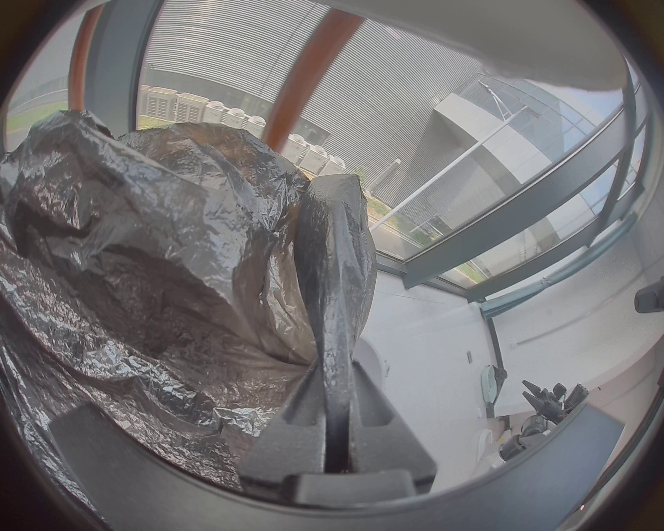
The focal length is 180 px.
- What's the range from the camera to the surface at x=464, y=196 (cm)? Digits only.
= 65.6
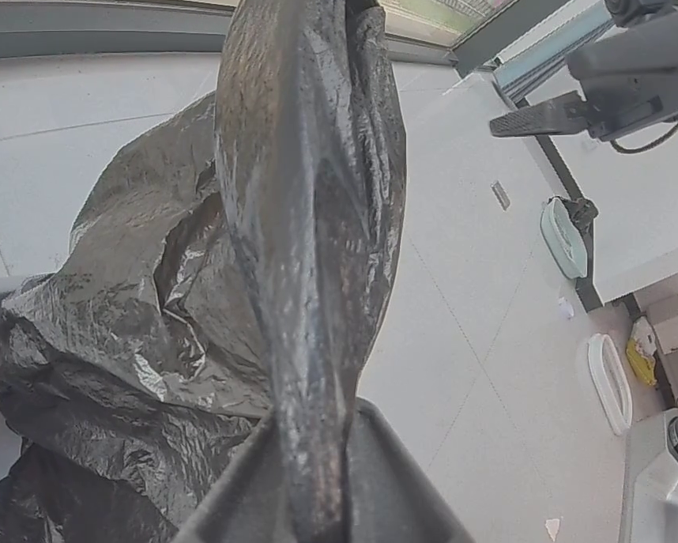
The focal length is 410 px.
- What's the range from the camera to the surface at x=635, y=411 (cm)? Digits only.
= 220.3
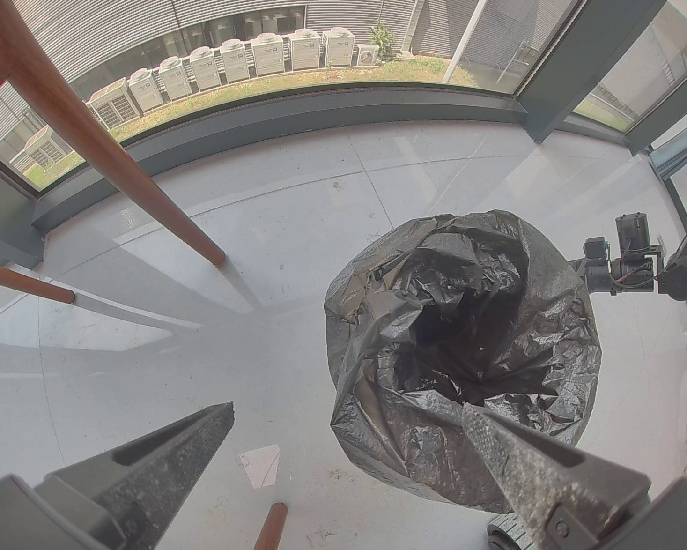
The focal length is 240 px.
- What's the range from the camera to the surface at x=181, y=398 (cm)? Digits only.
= 30.9
